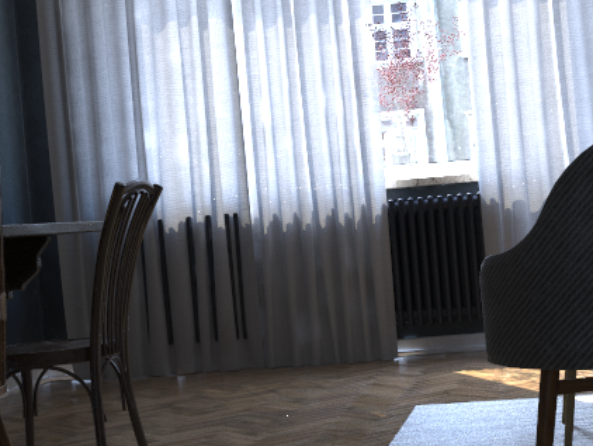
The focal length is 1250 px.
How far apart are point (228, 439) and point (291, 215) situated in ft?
6.51

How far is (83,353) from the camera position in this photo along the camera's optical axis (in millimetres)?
3244

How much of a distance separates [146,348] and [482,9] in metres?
2.26

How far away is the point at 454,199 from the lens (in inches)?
228

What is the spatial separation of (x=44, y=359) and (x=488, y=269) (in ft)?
4.25

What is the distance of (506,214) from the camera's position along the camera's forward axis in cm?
562

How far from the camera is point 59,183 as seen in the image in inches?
240

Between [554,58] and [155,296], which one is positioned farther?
[155,296]

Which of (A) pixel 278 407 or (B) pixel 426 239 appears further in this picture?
(B) pixel 426 239

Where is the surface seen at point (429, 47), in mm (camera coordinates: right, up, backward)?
(632, 836, -5900)

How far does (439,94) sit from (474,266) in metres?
0.93

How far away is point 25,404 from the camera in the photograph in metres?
3.51

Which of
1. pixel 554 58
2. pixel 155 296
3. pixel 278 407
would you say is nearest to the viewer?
pixel 278 407

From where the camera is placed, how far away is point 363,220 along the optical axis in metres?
5.82

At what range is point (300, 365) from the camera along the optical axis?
5842 mm

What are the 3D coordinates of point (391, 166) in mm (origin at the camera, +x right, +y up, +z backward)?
(454, 269, -5938)

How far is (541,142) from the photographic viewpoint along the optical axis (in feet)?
18.5

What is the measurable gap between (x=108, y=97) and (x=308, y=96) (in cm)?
98

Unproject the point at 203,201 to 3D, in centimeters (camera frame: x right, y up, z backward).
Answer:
(-44, 10, -599)

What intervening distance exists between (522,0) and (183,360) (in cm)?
231

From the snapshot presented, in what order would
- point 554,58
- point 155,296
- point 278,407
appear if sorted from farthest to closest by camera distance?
point 155,296 → point 554,58 → point 278,407

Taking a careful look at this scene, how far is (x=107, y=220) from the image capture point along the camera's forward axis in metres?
3.19

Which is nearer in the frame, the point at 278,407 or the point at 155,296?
the point at 278,407
